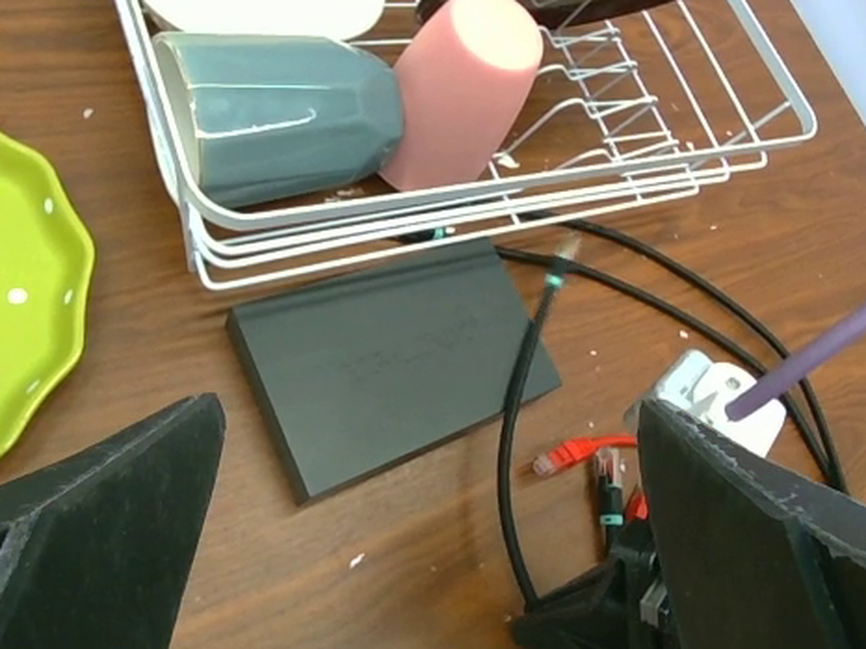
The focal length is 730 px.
1. Tell me how wide the grey-blue cup is. Answer in a sentence.
The true width of the grey-blue cup is 7.3 centimetres.
2. What does the grey-blue cup measure lengthwise? Answer in a sentence.
The object referred to as the grey-blue cup is roughly 10.9 centimetres long.
